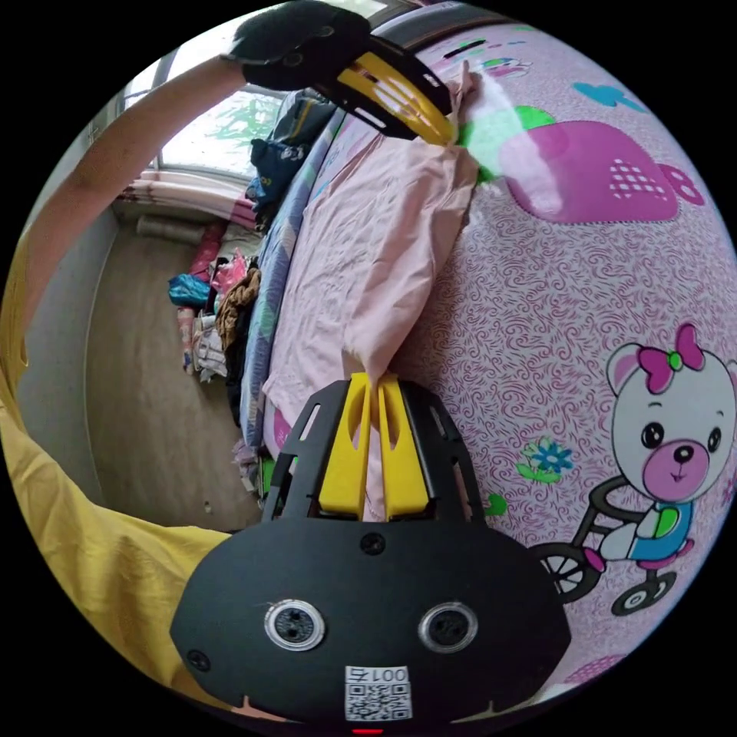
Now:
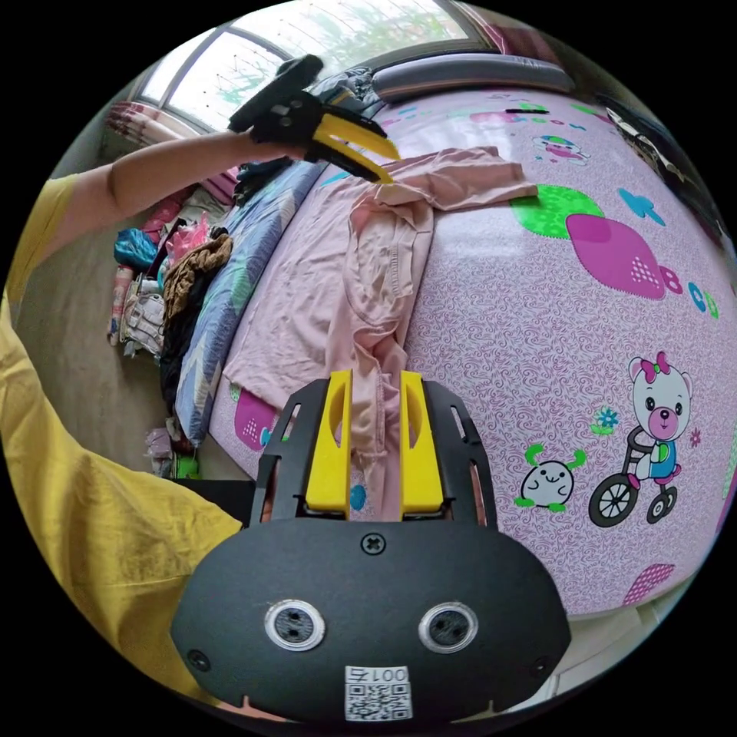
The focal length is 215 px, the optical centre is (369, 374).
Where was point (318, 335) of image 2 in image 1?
[304, 357]
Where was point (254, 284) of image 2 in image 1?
[276, 312]
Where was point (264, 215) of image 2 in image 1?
[274, 246]
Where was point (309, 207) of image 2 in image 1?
[303, 230]
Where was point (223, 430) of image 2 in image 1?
[269, 437]
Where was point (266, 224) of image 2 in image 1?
[274, 256]
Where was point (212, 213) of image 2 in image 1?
[250, 243]
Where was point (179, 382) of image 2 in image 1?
[240, 401]
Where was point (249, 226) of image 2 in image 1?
[268, 258]
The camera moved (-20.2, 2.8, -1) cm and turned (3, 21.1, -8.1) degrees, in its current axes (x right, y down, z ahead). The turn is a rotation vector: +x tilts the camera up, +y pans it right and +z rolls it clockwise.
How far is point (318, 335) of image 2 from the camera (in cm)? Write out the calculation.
Match in image 1: (304, 357)
Lens distortion: small
Corrected for the turn = (304, 357) rotated by (-3, -21.1, 8.1) degrees = (206, 349)
Parallax in x = 206 − 318 = -112 px
Pixels from centre = 206 − 369 = -163 px
Depth = (focal length × move right − pixels from centre × move ahead) ÷ parallax = (215 × (-20.2) − (-163) × (-1)) ÷ (-112) = (-4343 − 163) ÷ (-112) = -4506 ÷ (-112) = 40.2 cm
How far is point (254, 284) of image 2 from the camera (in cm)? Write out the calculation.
Match in image 1: (276, 312)
Lens distortion: too large to triangulate
Depth ≈ 62.5 cm
